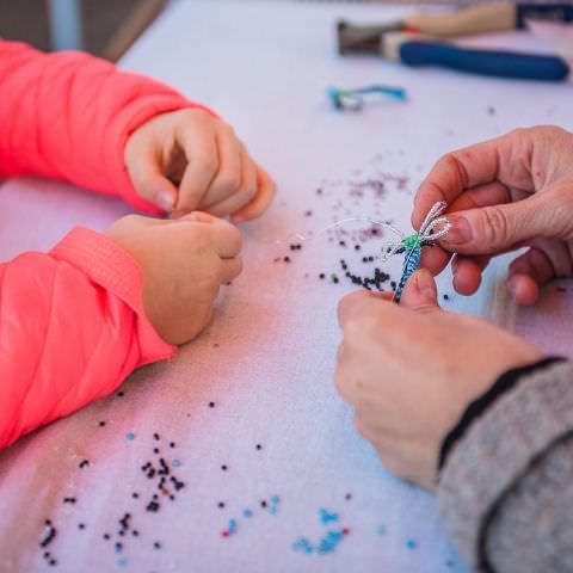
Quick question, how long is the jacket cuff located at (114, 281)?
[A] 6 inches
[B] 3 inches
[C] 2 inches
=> B
